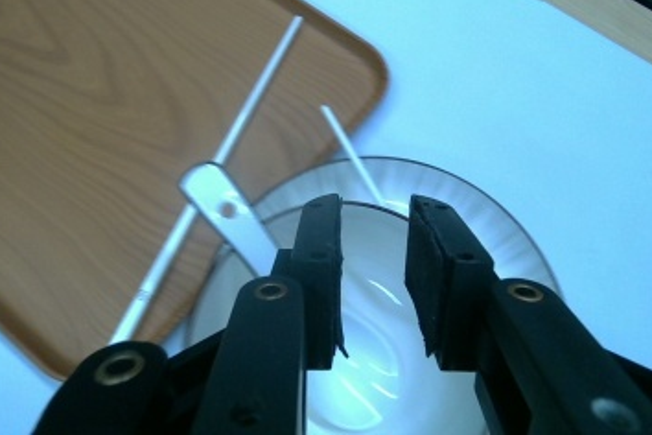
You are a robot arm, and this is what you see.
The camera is 23 cm above the table.
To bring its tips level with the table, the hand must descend 12 cm.
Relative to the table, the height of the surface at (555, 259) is 0 cm.
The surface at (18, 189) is 0 cm above the table.
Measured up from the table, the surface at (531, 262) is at 3 cm.
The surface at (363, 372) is 3 cm above the table.
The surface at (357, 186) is 2 cm above the table.
